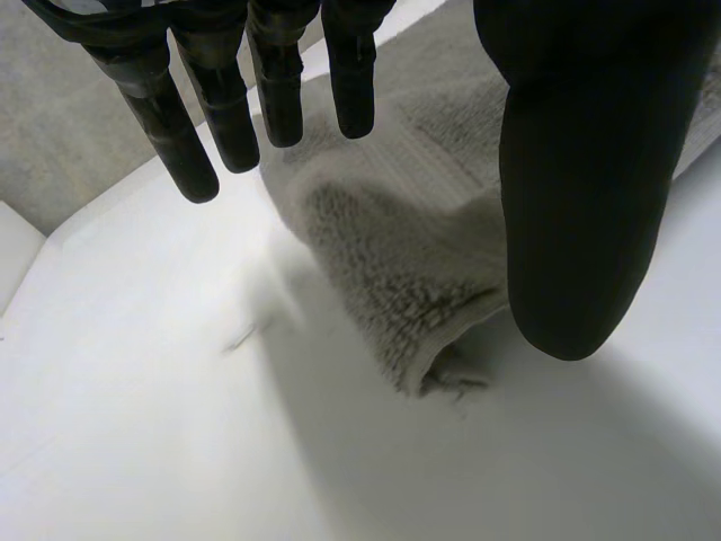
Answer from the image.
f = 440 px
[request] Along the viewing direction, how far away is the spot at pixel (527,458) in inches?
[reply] approximately 6.2 in
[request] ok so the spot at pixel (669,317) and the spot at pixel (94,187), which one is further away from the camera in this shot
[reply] the spot at pixel (94,187)
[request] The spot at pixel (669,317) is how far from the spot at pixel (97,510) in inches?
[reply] approximately 10.6 in
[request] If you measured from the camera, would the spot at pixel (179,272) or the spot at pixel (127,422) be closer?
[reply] the spot at pixel (127,422)
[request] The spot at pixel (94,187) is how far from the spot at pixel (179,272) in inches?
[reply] approximately 17.8 in
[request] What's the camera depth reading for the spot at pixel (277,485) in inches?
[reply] approximately 7.3 in
